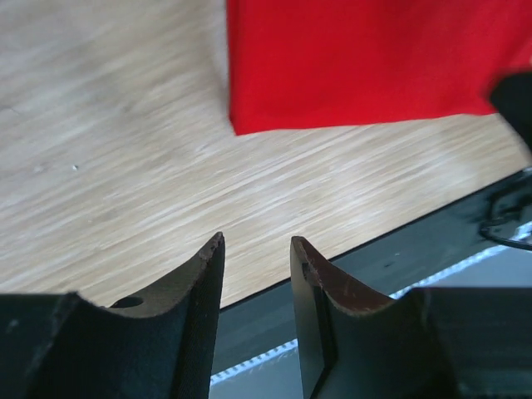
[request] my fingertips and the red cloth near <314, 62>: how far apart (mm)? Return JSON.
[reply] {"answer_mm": 124}
